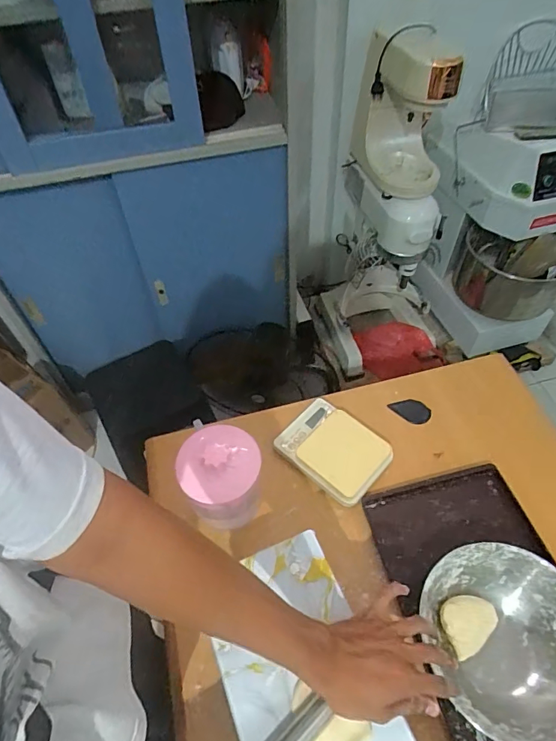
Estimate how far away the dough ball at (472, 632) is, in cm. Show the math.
Endpoints: (464, 595), (464, 661)
Actual size ≈ 9.0 cm
Apparent size = 661 − 595 = 66 px
Focal length ≈ 440 px
Depth = focal length × actual size ÷ apparent size = 440 × 9.0 ÷ 66 = 60.0 cm
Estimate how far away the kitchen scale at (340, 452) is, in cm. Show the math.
Endpoints: (295, 418), (374, 483)
Actual size ≈ 18.0 cm
Apparent size = √((374 − 295)² + (483 − 418)²) = 102 px
Depth = focal length × actual size ÷ apparent size = 440 × 18.0 ÷ 102 = 77.6 cm
